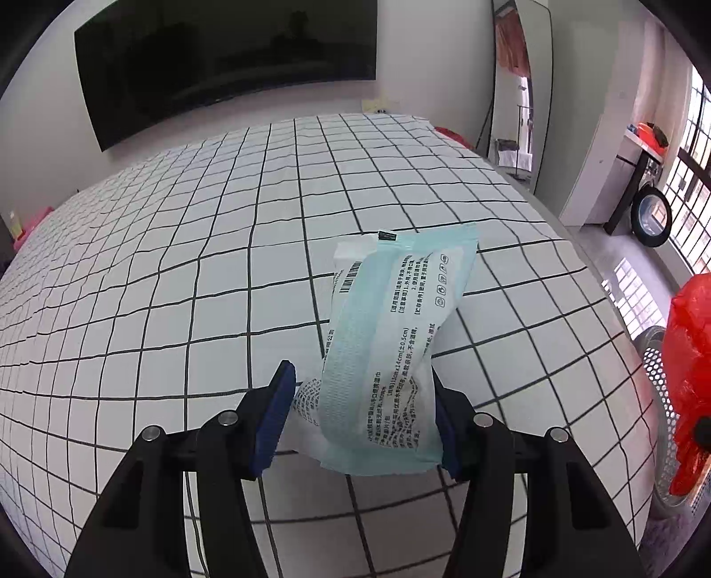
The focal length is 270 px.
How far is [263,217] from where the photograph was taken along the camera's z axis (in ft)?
0.803

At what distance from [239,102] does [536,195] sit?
5.814ft

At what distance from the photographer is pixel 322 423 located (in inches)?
3.71

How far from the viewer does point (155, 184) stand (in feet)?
1.061

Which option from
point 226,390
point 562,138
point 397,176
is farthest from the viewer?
point 562,138

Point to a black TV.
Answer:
(222, 58)

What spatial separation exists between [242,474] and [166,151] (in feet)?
2.128

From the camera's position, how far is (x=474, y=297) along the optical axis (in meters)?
0.186

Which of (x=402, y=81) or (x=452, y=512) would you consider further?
(x=402, y=81)

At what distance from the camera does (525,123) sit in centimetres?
241.6

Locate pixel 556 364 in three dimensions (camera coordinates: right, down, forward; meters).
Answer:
(0.143, 0.047, 0.151)

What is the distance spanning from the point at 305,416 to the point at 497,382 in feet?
0.387

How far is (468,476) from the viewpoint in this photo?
0.060m

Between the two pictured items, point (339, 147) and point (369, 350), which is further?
point (339, 147)

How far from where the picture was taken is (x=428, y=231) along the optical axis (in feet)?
0.752

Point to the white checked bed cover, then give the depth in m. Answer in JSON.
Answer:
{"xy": [178, 276], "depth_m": 0.200}

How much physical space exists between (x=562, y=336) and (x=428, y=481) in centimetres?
14.5

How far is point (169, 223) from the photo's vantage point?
0.821 feet

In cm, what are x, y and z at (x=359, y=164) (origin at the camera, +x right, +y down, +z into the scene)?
(0.5, -16.6, 31.0)
